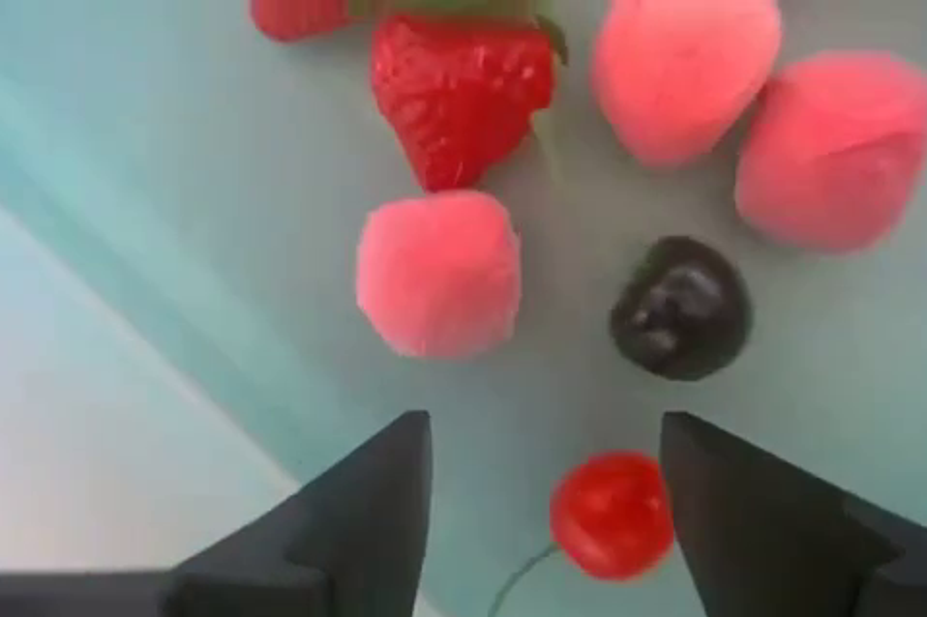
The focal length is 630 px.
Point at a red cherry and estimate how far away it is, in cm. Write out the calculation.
Pixel: (610, 499)
Endpoints: (595, 457), (625, 579)
Size in the image = √((625 − 595)² + (579 − 457)²) = 126 px
Physical size ≈ 2.5 cm
Distance from the camera = focal length × physical size ÷ size in the image = 630 × 2.5 ÷ 126 = 12.5 cm
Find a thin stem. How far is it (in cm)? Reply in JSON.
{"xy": [546, 554], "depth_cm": 14.2}
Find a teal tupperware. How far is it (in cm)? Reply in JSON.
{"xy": [180, 144], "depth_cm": 13.9}
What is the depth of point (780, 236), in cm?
11.6
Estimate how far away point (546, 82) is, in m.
0.11
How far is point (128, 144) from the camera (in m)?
0.14
